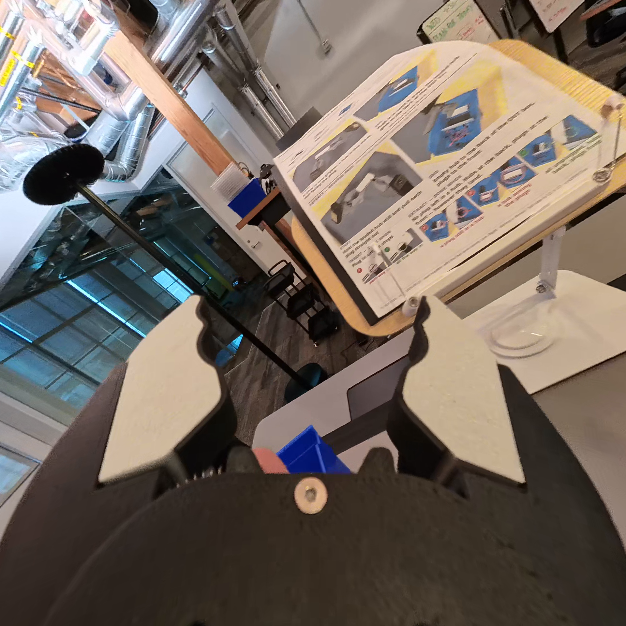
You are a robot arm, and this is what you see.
The wooden stand at x=542, y=54 vs the round disc at x=62, y=174, which is nearer the lens?
A: the round disc
B: the wooden stand
Answer:
B
If you measured straight from the round disc at x=62, y=174 to the printed instruction sheet at x=440, y=176 with a ruler, what would you get?
A: 1.75 m
B: 0.17 m
C: 0.81 m
D: 0.37 m
Answer:
A
farther from camera: the person at x=269, y=459 or the printed instruction sheet at x=440, y=176?
A: the printed instruction sheet
B: the person
Answer:
A
How much greater is the camera distance to the grey table at x=575, y=416 than to the surface at x=454, y=588?
A: 0.23 m
B: 0.33 m
Answer:
A
For my depth test, please say which of the surface at x=243, y=331 and the surface at x=217, y=134 is the farther object.
A: the surface at x=217, y=134
B: the surface at x=243, y=331
Answer:
A
Is the surface at x=90, y=195 or is the surface at x=35, y=282 the farther one from the camera?
A: the surface at x=90, y=195
B: the surface at x=35, y=282
Answer:
B
